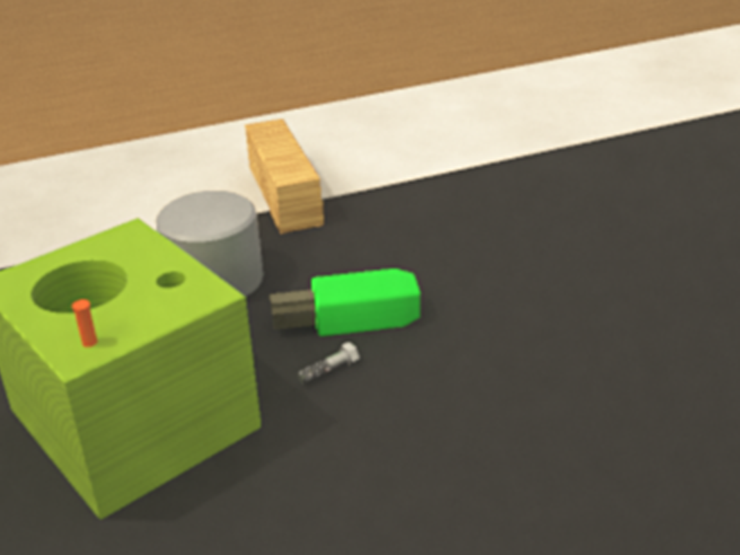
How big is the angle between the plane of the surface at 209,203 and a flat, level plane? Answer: about 0 degrees
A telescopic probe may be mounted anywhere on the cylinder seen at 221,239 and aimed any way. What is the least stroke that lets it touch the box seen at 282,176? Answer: about 2 cm
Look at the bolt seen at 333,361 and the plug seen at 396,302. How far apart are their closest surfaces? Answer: about 1 cm
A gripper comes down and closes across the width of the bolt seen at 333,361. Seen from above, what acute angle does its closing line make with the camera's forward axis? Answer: about 36 degrees
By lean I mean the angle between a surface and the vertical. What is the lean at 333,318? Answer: about 0 degrees
